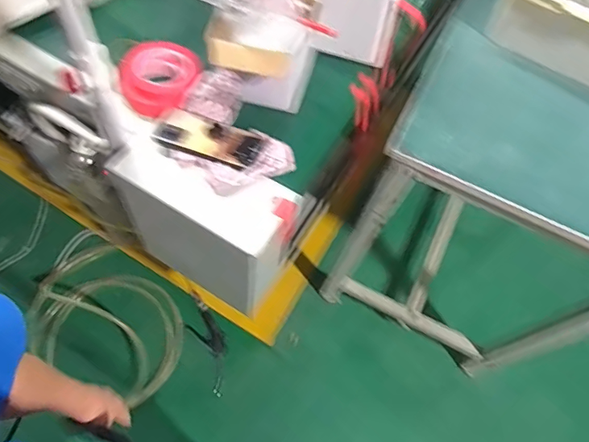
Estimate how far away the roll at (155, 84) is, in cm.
74.9
